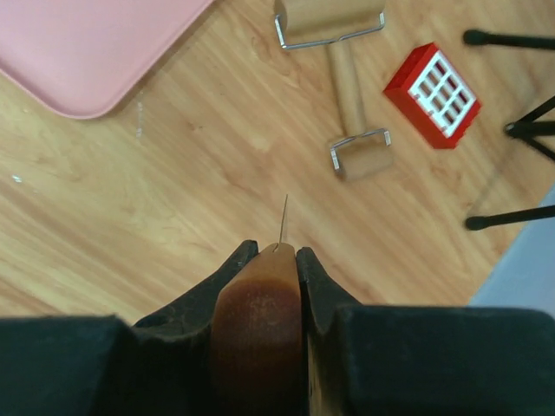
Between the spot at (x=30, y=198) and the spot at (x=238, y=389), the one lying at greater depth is the spot at (x=30, y=198).
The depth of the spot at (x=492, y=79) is 442 mm.
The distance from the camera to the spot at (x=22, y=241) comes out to 302 mm.
